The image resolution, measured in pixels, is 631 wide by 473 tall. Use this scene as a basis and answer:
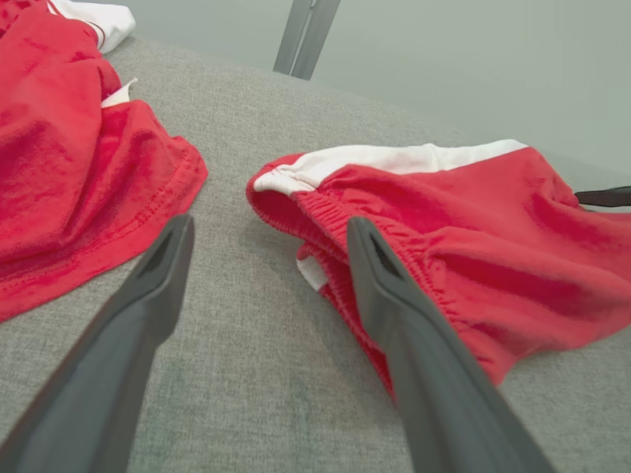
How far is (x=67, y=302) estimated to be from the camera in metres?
0.14

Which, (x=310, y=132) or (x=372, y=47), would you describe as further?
(x=372, y=47)

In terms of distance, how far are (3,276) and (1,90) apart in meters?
0.10

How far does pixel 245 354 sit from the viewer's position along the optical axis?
0.15 metres

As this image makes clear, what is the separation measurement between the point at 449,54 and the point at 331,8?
242mm

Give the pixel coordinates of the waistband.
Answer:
(383,227)

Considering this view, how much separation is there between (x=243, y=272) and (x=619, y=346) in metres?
0.23

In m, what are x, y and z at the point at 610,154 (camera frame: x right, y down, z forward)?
(0.686, -0.193, 0.960)

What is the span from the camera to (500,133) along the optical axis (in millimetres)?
867

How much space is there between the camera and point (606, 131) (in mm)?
906

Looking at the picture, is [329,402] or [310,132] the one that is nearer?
[329,402]

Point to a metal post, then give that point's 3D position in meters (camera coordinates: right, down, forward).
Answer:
[317, 1], at (0.005, -0.396, 0.616)

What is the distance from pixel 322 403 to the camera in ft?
0.51

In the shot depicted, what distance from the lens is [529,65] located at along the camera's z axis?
0.76 meters

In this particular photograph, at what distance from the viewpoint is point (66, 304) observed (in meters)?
0.14

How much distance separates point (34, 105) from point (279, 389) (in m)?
0.15

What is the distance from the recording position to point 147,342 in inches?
2.81

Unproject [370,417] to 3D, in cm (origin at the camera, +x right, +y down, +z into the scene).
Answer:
(2.1, 7.2, 16.0)

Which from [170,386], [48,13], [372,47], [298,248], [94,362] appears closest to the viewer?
[94,362]
